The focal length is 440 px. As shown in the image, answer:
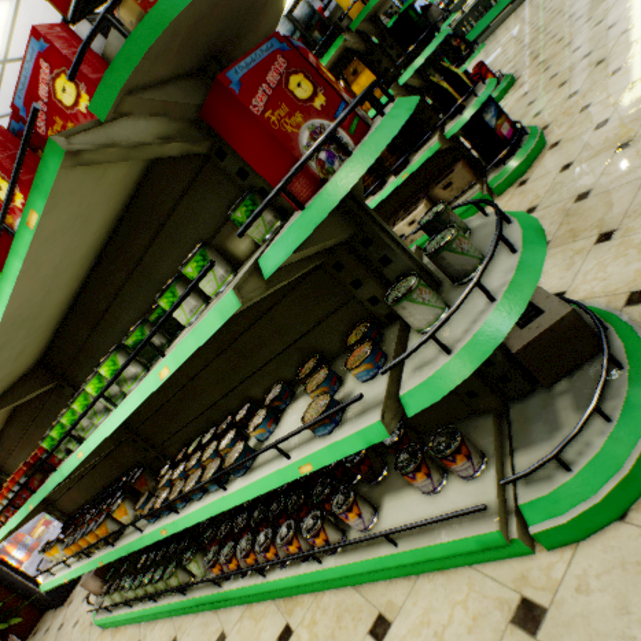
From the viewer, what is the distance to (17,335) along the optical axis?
1.84 meters

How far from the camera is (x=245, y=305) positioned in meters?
1.24

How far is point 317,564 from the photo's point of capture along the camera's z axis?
2054 mm

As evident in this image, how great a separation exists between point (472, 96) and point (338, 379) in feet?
11.7

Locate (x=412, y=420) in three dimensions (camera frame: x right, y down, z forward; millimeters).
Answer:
(434, 489, 2150)

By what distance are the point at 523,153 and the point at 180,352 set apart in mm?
3827

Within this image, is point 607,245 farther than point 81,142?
Yes

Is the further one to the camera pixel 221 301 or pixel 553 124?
pixel 553 124

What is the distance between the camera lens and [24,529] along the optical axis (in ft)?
20.3

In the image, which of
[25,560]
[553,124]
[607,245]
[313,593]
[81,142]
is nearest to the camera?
[81,142]

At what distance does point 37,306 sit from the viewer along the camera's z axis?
180cm

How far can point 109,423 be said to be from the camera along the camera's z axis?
1766 mm

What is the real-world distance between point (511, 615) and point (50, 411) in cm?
305

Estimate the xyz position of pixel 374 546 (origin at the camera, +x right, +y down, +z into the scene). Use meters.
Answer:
(0.22, 0.97, 1.87)

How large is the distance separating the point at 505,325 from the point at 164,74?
1198mm

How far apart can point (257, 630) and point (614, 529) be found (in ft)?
5.98

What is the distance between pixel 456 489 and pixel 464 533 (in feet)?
0.66

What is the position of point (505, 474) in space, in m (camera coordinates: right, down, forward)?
(0.70, 0.59, 1.72)

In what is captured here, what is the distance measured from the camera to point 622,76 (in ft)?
13.0

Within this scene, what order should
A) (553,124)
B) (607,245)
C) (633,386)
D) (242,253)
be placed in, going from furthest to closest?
(553,124) > (607,245) > (242,253) > (633,386)

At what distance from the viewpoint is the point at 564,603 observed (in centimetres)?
135

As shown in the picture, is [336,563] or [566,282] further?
[566,282]

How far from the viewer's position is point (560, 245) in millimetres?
2806
